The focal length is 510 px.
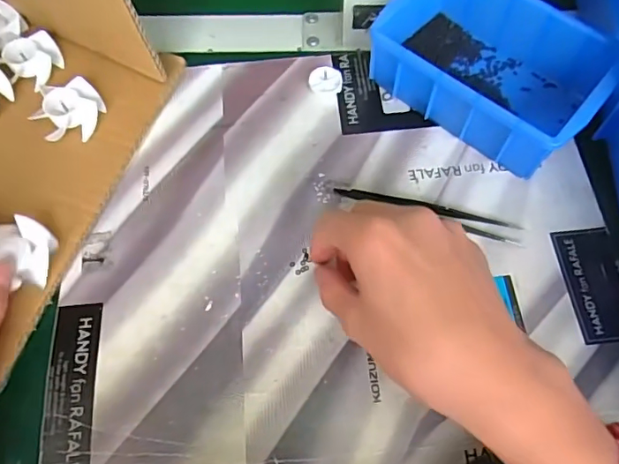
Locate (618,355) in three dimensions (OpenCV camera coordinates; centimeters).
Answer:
(17.9, 7.1, 28.8)

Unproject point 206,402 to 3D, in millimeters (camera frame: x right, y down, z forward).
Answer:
(-59, 97, 289)

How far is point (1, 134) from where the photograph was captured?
0.360 meters

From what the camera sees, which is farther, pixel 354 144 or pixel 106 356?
pixel 354 144

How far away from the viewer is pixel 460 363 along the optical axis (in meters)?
0.213

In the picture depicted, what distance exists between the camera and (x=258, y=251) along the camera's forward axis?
326mm

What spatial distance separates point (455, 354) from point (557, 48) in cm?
24.2

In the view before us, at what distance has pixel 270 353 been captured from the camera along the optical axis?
29.9 cm

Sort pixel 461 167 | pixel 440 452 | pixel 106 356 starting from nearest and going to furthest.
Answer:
pixel 440 452
pixel 106 356
pixel 461 167

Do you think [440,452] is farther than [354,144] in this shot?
No

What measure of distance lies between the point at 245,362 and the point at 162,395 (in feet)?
0.161

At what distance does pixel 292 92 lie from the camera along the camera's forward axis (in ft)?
1.228

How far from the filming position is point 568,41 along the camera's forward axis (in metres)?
0.332

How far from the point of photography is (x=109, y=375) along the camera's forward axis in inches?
11.56

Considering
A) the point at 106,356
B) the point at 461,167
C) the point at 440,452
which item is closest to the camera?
the point at 440,452

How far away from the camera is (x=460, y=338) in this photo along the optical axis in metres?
0.214

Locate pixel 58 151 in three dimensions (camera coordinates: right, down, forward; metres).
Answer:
(-0.173, -0.056, 0.354)

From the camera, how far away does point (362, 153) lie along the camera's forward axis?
1.158 ft

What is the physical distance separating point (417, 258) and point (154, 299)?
0.171 m

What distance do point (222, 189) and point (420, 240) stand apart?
0.161 meters

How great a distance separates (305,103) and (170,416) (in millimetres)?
227

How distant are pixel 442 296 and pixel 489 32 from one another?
245 mm
